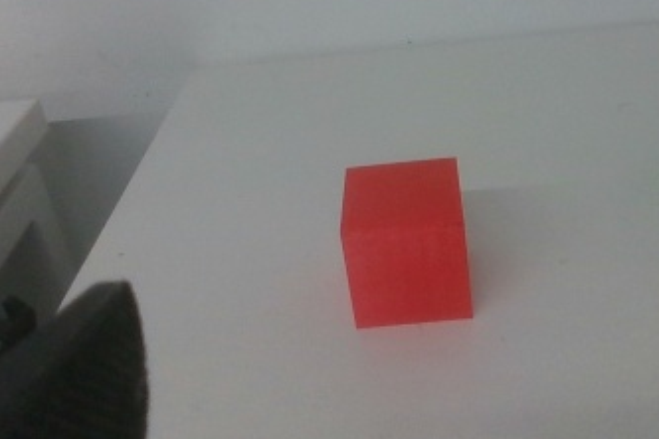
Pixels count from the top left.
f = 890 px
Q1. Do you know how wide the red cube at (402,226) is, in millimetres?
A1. Somewhere near 50 mm.

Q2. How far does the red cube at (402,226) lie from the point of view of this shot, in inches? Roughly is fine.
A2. Around 14 in.

